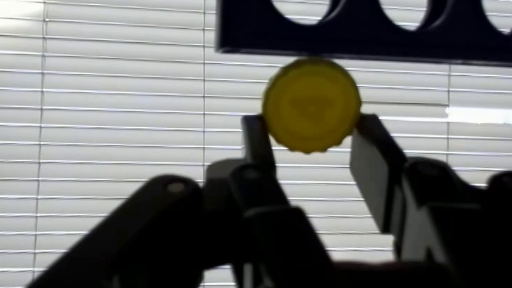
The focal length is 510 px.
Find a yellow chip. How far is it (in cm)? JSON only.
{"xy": [311, 101], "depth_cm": 15.8}
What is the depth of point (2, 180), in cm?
59.9
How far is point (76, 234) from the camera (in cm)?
60.9
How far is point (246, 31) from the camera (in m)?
0.151
